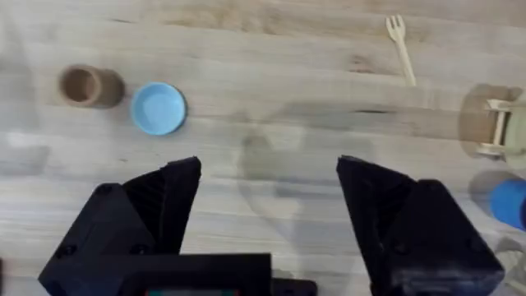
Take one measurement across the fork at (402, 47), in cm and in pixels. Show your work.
Actual span ≈ 11.3 cm
Opposite edges: (392, 16), (415, 86)
Apparent span = √((415 − 392)² + (86 − 16)²) = 74 px
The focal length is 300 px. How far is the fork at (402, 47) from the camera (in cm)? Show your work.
Depth = focal length × actual span / apparent span = 300 × 11.3 / 74 = 45.8 cm
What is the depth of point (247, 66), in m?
0.458
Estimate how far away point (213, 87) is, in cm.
45.9
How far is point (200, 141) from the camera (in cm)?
46.3
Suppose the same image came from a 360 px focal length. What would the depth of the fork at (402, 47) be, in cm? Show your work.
Depth = focal length × actual span / apparent span = 360 × 11.3 / 74 = 55.0 cm
